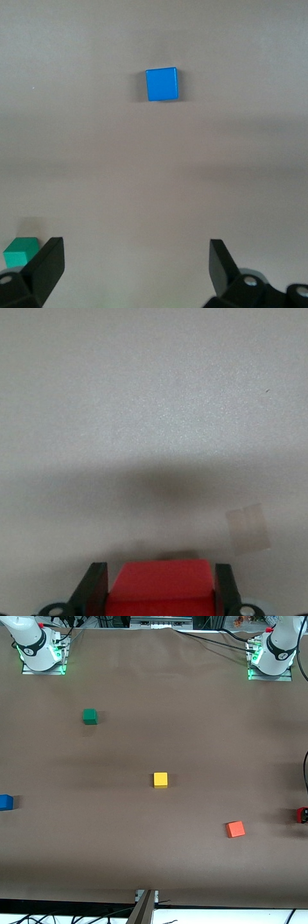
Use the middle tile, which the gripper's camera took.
The camera depth at the point at (x=249, y=373) is 20.4 cm.
The red block at (x=161, y=612) is at a depth of 15.2 cm.
The camera depth at the point at (x=248, y=524) is 20.7 cm.
From the viewpoint of this photo, the point at (x=178, y=607) is 15.1 cm away.
